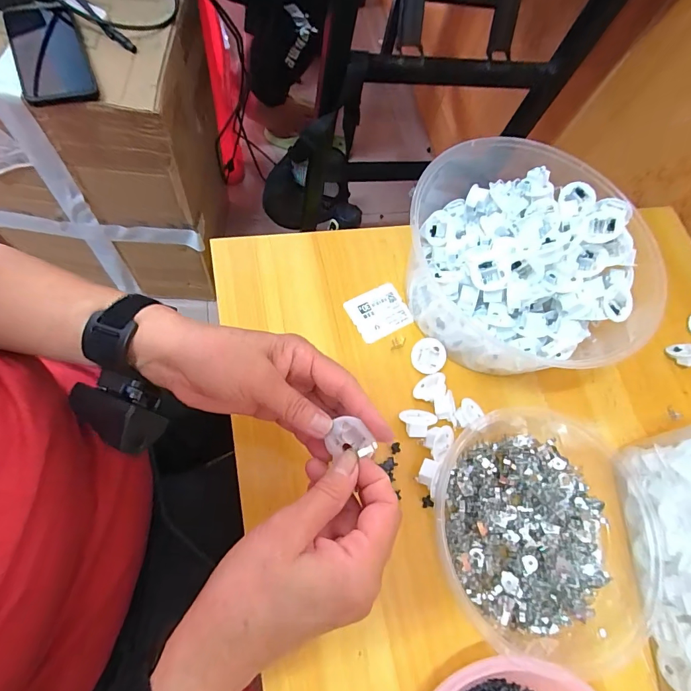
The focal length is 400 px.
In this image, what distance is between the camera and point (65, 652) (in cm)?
27.1

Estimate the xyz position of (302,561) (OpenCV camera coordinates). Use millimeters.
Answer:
(-21, 104, 191)

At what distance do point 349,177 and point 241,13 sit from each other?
0.325m

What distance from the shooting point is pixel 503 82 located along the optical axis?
613 millimetres

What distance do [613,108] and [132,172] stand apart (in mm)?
743

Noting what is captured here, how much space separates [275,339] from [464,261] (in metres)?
0.208

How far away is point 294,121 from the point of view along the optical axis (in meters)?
0.985

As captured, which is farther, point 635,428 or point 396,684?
point 635,428

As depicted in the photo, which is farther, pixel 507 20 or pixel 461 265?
pixel 507 20

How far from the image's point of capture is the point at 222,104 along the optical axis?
35.65 inches

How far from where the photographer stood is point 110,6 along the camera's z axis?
519 mm

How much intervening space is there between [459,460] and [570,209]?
0.840 feet

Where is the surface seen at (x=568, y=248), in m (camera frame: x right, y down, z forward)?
(0.193, -0.084, 0.345)

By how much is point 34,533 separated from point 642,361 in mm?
573

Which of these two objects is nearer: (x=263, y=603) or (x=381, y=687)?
(x=263, y=603)

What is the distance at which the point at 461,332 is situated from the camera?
36.8 centimetres

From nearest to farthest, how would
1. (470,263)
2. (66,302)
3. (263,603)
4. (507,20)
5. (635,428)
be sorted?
(263,603), (66,302), (470,263), (635,428), (507,20)

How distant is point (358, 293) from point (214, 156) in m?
0.592

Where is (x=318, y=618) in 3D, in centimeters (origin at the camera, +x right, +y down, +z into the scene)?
(-1.3, 12.8, 18.6)

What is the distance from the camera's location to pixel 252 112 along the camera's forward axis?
1.005 metres

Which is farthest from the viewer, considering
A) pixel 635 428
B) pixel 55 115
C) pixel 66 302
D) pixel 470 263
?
pixel 55 115

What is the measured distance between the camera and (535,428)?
365 mm

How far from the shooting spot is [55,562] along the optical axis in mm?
257
